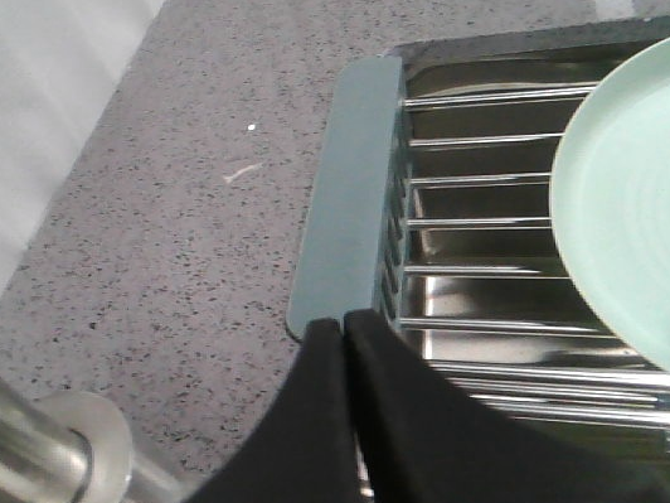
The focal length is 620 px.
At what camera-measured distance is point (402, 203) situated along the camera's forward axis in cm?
30.3

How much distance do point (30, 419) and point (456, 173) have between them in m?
0.28

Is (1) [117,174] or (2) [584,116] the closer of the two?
(2) [584,116]

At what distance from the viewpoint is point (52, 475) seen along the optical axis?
0.14 m

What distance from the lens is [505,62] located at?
356 mm

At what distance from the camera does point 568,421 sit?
28.7 cm

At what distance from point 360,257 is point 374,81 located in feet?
0.40

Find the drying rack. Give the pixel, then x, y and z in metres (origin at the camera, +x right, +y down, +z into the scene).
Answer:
(345, 193), at (0.005, -0.026, 0.281)

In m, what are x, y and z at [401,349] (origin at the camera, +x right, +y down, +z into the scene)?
(0.010, 0.015, 0.099)

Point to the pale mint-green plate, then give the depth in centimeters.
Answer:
[655,207], 29.0 centimeters

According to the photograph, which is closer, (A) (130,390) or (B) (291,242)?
(A) (130,390)

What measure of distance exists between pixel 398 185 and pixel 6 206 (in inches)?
7.81

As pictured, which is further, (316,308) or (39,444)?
(316,308)

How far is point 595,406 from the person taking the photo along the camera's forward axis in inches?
11.48

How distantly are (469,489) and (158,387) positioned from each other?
214mm

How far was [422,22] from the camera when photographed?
41.3 cm

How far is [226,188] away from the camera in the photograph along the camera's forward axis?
1.076 feet

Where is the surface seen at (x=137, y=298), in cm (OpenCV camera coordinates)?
(-9.1, 2.1, 28.3)

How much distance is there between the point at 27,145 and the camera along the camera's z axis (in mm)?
328
